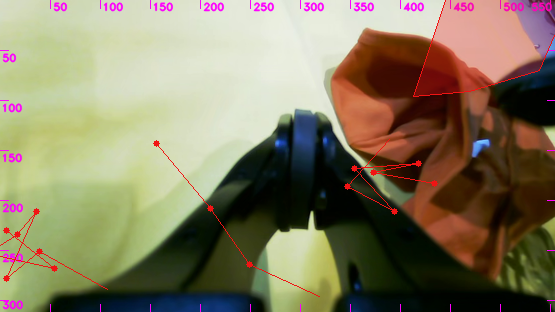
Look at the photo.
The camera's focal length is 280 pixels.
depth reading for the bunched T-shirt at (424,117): 211 millimetres
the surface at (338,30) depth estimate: 240 millimetres
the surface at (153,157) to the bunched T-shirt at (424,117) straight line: 195 millimetres
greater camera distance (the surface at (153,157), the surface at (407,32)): the surface at (407,32)
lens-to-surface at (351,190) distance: 75 millimetres
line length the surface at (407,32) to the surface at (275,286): 292 millimetres
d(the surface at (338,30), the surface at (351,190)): 208 millimetres
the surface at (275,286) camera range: 140 millimetres
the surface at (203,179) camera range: 147 millimetres
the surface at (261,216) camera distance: 90 millimetres
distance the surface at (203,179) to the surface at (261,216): 66 millimetres
